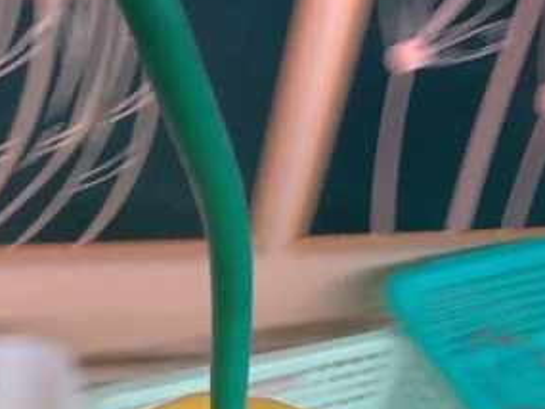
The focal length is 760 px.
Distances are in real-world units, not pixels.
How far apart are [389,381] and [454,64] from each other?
250 millimetres

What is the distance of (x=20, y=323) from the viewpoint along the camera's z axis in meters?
0.573

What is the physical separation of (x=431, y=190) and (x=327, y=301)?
0.421 ft

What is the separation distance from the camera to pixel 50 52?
0.456 metres

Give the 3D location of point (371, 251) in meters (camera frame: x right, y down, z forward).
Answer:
(0.082, 0.038, 0.642)

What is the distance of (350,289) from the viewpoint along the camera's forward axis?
65.7 cm

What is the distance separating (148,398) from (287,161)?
0.194 metres

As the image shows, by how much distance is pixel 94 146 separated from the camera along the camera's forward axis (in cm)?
50.7

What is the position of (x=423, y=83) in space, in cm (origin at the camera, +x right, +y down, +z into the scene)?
(10.9, -8.9, 55.4)

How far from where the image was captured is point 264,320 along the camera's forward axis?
2.122 ft

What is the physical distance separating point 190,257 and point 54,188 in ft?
0.405

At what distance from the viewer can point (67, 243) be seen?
0.549m

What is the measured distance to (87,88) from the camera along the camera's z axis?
1.573 feet

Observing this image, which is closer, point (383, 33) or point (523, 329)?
point (383, 33)

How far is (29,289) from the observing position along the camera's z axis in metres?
0.558

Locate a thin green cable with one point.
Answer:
(159, 39)

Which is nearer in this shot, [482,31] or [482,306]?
[482,31]

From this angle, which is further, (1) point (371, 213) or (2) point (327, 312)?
(2) point (327, 312)
